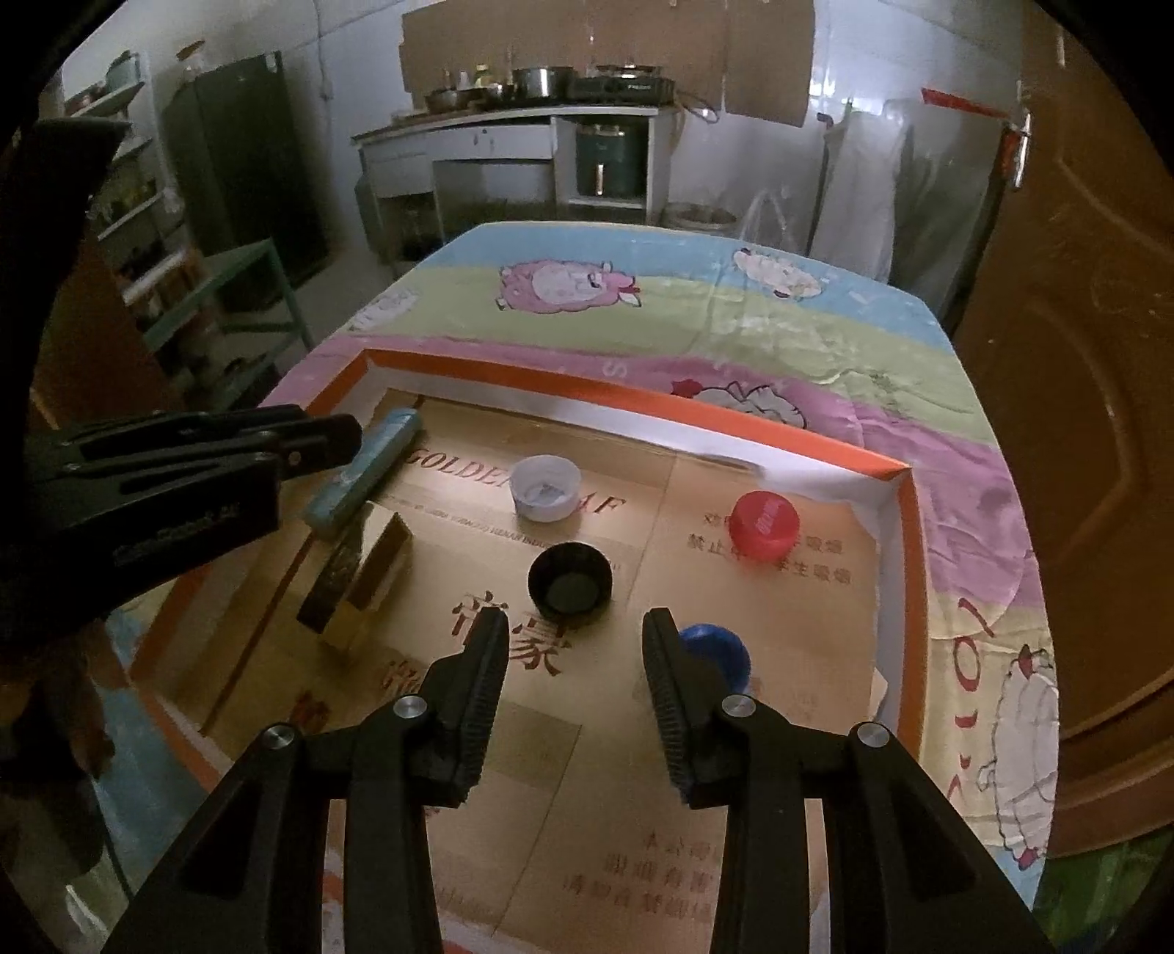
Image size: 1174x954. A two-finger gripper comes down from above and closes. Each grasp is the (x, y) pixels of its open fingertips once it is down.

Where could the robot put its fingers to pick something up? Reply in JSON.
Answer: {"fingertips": [[710, 502], [816, 555]]}

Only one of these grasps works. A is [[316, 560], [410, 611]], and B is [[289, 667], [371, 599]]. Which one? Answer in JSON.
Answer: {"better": "A", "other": "finger_hits_object"}

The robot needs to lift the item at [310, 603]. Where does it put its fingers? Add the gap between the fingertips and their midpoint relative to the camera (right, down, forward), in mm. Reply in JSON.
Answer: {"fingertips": [[307, 668], [417, 504]], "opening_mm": 88, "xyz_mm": [-90, 33, 172]}

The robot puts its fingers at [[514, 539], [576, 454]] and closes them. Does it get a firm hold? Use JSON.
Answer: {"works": true}

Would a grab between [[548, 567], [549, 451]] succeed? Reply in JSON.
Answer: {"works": false, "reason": "blocked"}

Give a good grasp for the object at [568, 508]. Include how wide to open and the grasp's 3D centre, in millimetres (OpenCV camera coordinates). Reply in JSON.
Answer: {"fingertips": [[489, 503], [605, 483]], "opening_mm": 52, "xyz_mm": [-14, -4, 199]}

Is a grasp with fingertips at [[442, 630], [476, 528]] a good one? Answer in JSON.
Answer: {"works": false, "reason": "misses"}

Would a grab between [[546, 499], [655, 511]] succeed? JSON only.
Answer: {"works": false, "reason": "misses"}

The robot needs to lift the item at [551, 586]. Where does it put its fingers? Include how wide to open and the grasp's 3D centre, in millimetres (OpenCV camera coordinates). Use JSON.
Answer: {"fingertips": [[503, 600], [639, 580]], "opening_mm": 52, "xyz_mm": [-3, 33, 168]}

